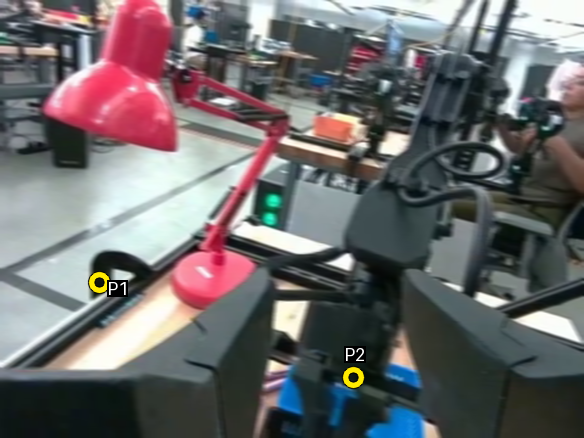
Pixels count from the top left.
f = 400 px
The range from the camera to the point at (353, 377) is 0.9 ft.
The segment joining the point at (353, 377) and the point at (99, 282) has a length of 1.6 ft.
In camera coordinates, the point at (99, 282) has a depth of 2.1 ft.
